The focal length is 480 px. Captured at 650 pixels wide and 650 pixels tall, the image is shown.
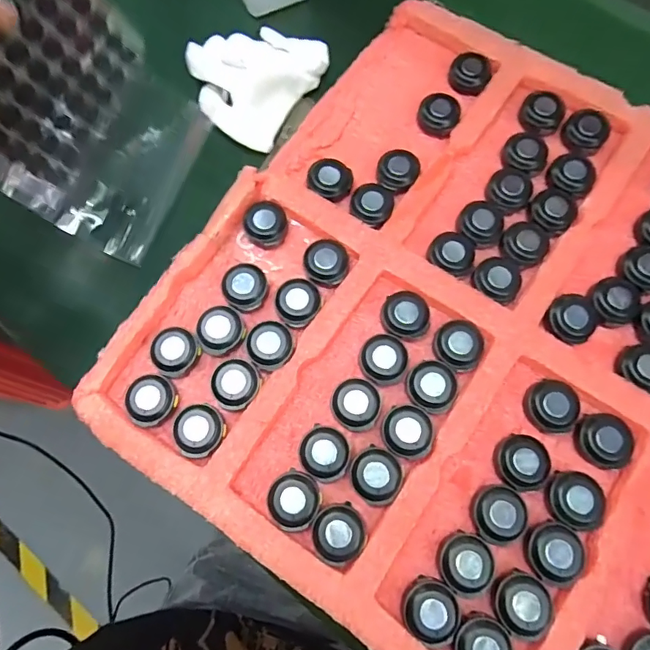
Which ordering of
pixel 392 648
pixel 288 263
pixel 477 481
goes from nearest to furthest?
pixel 392 648, pixel 477 481, pixel 288 263

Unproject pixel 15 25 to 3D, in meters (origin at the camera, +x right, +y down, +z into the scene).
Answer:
(-0.170, -0.165, 0.266)

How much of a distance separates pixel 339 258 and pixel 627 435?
0.195 metres

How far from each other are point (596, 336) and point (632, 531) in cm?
11.1

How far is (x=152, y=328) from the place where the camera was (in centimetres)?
30.6

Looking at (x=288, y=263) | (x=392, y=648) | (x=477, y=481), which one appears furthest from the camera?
(x=288, y=263)

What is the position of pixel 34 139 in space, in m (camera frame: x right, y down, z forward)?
(-0.183, -0.117, 0.304)

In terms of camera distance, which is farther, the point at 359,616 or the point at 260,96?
the point at 260,96

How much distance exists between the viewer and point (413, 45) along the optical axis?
362 mm

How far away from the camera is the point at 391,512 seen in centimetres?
26.6

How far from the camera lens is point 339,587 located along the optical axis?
0.254 metres

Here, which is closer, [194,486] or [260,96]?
[194,486]

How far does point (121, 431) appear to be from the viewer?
0.280 metres

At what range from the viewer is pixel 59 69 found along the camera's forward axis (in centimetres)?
29.8

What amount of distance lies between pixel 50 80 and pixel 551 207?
12.72 inches

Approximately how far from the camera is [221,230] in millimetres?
319

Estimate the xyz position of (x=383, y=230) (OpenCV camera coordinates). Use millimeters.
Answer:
(38, -61, 314)

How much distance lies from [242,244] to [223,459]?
5.44 inches

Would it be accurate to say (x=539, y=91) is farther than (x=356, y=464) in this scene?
Yes

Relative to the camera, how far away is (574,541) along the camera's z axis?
0.837 ft

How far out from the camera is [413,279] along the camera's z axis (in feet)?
0.998

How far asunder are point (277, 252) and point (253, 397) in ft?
0.324

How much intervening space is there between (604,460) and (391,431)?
118mm
